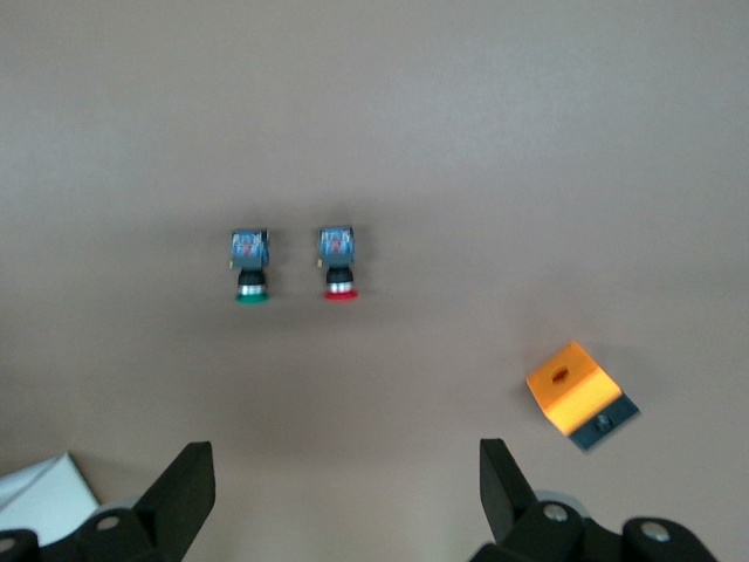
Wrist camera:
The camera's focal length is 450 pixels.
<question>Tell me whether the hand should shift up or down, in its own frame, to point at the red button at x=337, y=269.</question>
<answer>In the gripper frame, the vertical direction toward the red button at x=337, y=269 is up.</answer>
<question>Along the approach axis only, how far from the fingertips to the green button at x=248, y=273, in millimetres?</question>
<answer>Moving straight along its axis, the tool tip reaches the level of the green button at x=248, y=273 after 332 millimetres.</answer>
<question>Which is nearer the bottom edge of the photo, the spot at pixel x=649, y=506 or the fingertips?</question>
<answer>The spot at pixel x=649, y=506 is closer to the bottom edge than the fingertips.</answer>
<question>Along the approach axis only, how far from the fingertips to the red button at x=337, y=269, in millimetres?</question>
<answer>Moving straight along its axis, the tool tip reaches the level of the red button at x=337, y=269 after 325 millimetres.</answer>
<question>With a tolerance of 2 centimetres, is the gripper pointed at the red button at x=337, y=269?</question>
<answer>no</answer>
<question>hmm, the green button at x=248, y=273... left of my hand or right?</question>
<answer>From the hand's current position, the green button at x=248, y=273 is to the left.</answer>
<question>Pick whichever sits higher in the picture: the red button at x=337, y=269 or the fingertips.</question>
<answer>The red button at x=337, y=269 is higher in the picture.</answer>
